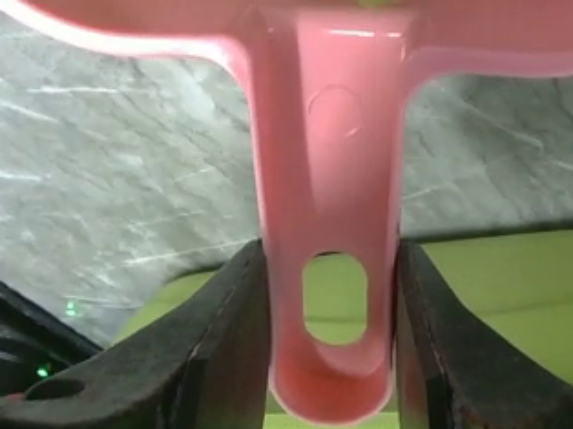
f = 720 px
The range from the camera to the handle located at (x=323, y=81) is 12.2cm.
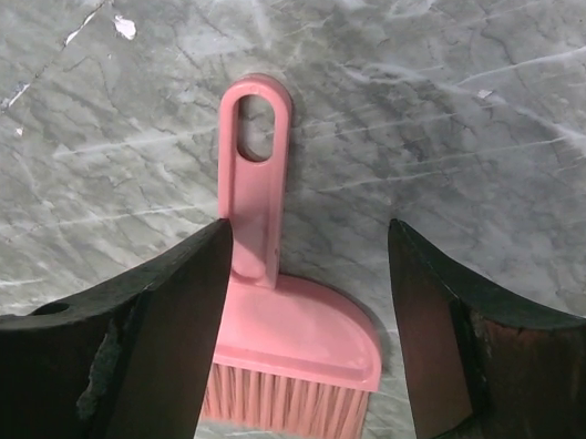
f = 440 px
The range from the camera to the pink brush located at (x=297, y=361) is 19.2cm.
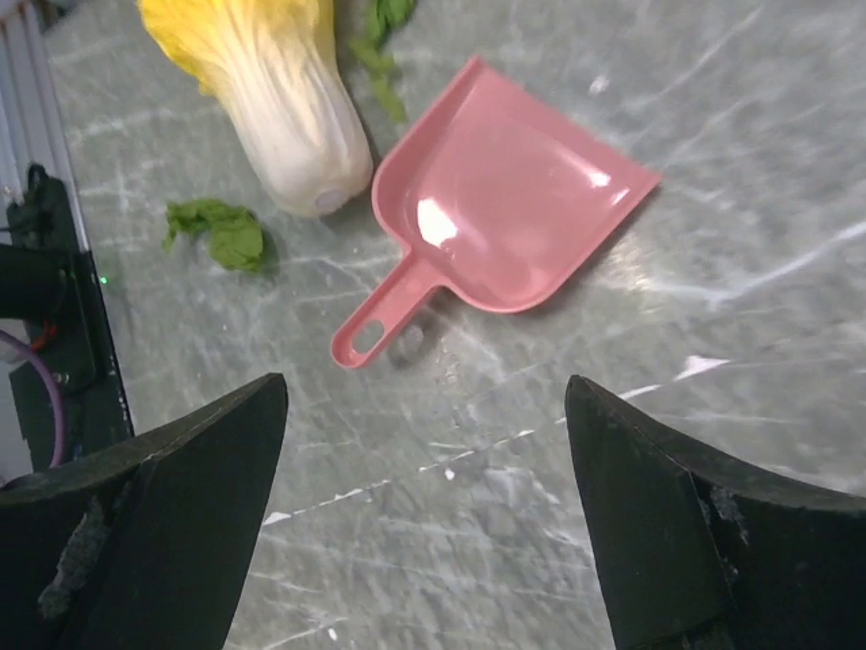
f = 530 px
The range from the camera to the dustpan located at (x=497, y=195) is 33.9cm.
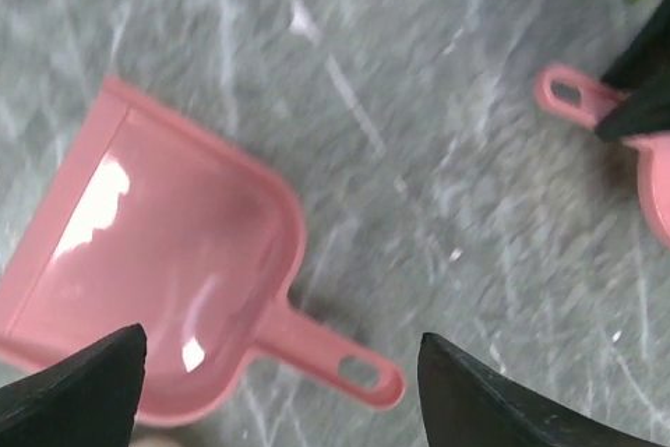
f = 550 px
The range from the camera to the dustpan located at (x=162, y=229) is 28.4cm.
